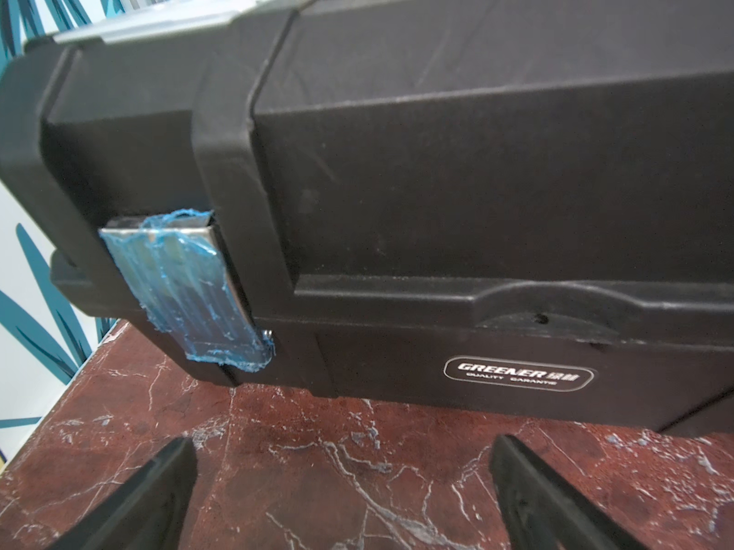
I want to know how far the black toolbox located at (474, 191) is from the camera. About 8.4 cm.
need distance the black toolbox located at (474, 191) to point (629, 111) About 3.3 cm.
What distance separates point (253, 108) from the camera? About 7.6 cm.
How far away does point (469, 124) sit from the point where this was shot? About 7.3 cm.
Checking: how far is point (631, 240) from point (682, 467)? About 15.1 cm.
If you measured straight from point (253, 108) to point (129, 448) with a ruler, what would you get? About 21.4 cm.
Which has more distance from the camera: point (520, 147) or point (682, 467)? Point (682, 467).
